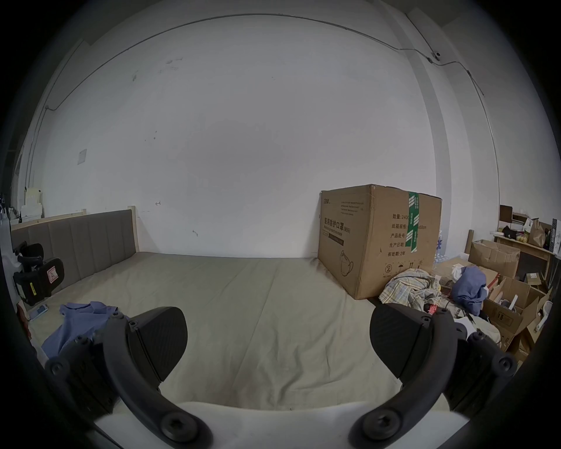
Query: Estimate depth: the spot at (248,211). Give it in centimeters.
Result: 115.4 cm
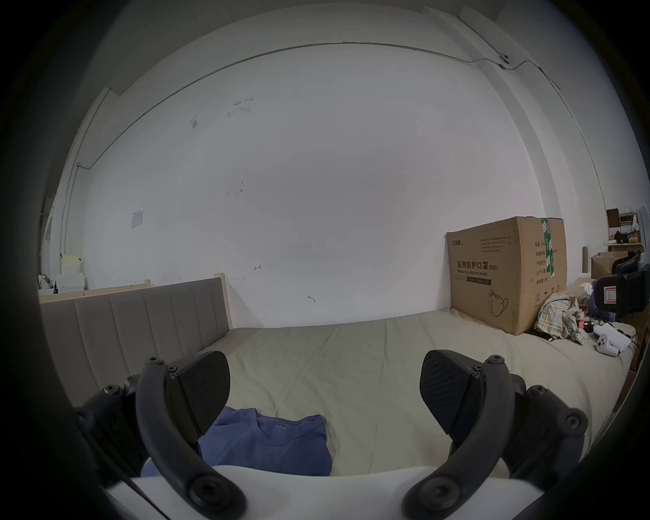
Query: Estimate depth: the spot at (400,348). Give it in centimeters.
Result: 70.2 cm
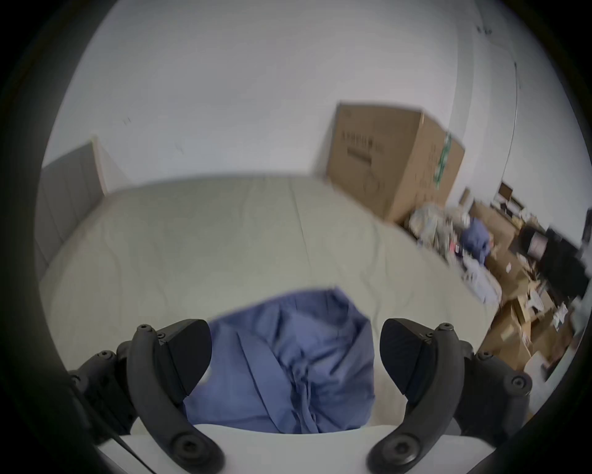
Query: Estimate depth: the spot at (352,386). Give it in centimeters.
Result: 20.6 cm
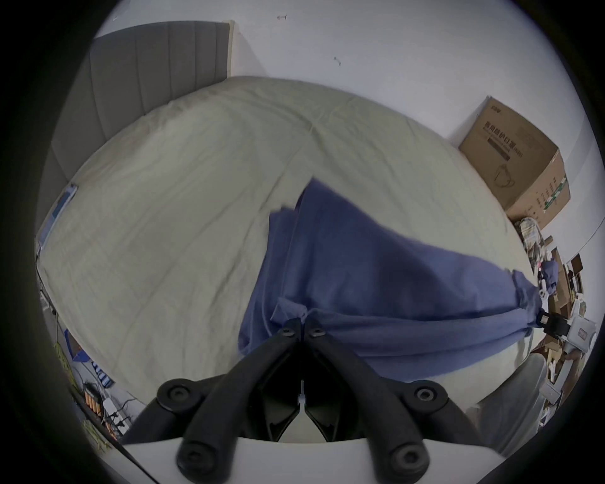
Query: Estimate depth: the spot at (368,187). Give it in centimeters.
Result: 23.8 cm
